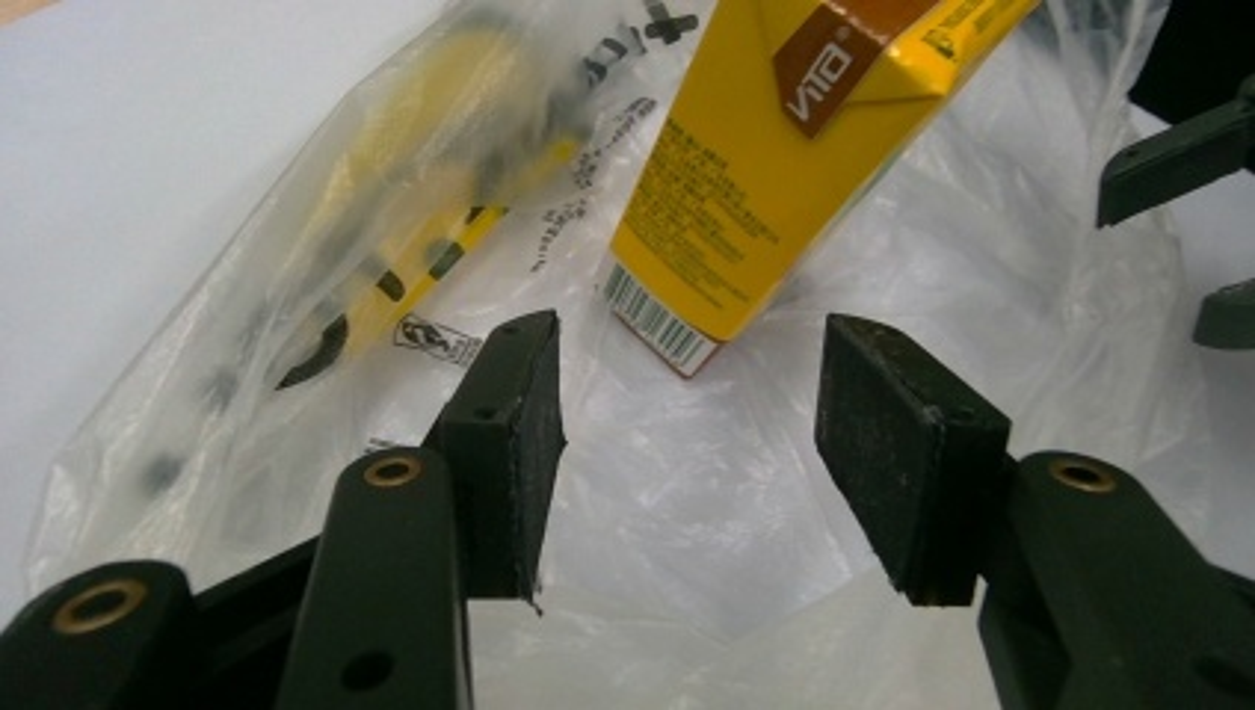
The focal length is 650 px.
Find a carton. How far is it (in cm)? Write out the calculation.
Location: (771, 164)
Endpoints: (700, 45), (863, 192)
Size in the image = sqrt((863 - 700)^2 + (192 - 45)^2) = 219 px
True size: about 4.0 cm
Depth = focal length * true size / size in the image = 650 * 4.0 / 219 = 11.9 cm
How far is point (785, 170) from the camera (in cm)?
12.2
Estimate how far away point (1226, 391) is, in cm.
23.8
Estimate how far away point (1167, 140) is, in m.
0.18
